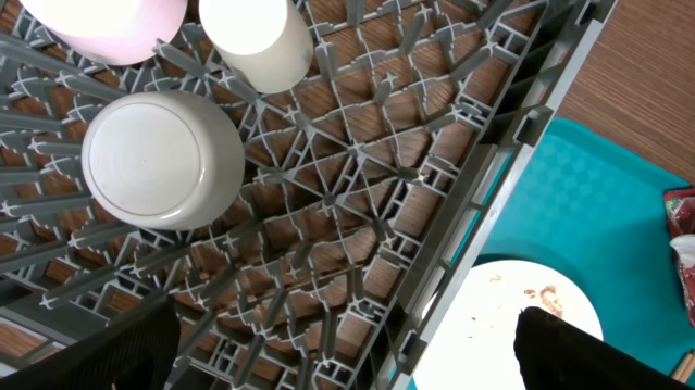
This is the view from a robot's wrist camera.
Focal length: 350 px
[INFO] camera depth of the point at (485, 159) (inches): 11.6
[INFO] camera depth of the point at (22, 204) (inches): 10.5
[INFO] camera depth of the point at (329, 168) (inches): 13.4
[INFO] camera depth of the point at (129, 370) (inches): 3.0
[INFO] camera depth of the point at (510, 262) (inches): 13.5
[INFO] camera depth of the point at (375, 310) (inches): 13.7
